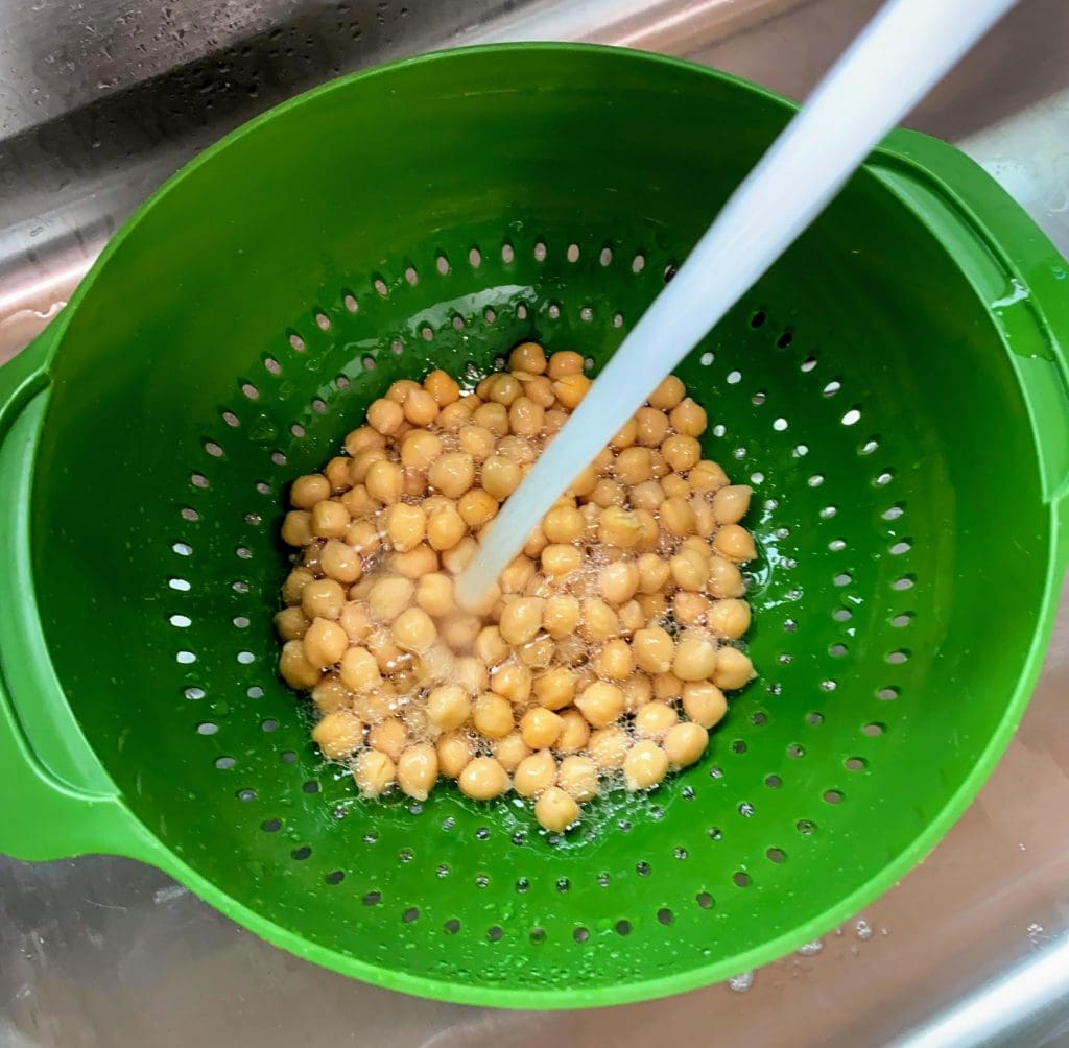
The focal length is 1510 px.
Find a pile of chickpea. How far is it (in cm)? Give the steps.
Pixel: (548, 620)
Edges: (279, 612), (741, 586)
Size in the image = √((741 − 279)² + (612 − 586)²) = 463 px
True size ≈ 12.0 cm
Distance = focal length × true size ÷ size in the image = 1510 × 12.0 ÷ 463 = 39.1 cm
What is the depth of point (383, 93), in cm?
34.5
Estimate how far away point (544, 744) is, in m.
0.38
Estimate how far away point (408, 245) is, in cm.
39.0
